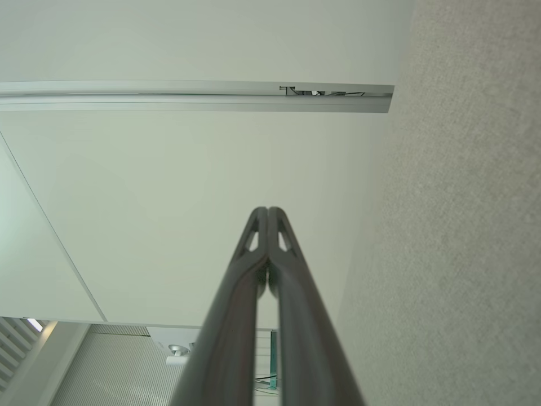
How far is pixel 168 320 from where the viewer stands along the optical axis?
1.235m

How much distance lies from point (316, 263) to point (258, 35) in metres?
0.714

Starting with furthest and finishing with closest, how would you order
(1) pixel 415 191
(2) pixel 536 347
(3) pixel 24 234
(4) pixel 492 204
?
(3) pixel 24 234 > (1) pixel 415 191 > (4) pixel 492 204 > (2) pixel 536 347

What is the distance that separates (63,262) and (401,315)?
1.191 metres

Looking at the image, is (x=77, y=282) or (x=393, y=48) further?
(x=77, y=282)

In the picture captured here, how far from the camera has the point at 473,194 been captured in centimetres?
18.4

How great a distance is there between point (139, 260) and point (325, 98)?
84.7cm

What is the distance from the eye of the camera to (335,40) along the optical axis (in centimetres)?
56.7

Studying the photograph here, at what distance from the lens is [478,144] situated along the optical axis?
180 millimetres

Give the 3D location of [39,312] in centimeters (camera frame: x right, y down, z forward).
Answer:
(-106.0, 50.4, 123.2)

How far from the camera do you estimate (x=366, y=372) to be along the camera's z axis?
0.388 m

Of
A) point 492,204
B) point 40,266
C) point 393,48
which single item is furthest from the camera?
point 40,266

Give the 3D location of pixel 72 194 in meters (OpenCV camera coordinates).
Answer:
(-0.615, -0.028, 0.844)

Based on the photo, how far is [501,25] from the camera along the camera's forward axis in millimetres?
161

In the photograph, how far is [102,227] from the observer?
0.923 m

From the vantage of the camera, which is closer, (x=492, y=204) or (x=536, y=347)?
(x=536, y=347)

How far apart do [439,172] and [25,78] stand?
0.887 metres

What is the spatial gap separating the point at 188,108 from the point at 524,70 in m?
0.647

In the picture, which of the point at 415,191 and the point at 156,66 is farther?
the point at 156,66

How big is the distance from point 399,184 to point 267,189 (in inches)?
20.38

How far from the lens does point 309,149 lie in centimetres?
71.9

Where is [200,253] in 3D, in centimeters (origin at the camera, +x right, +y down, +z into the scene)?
(-24.7, 17.8, 97.8)

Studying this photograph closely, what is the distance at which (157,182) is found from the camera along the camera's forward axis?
2.644 feet
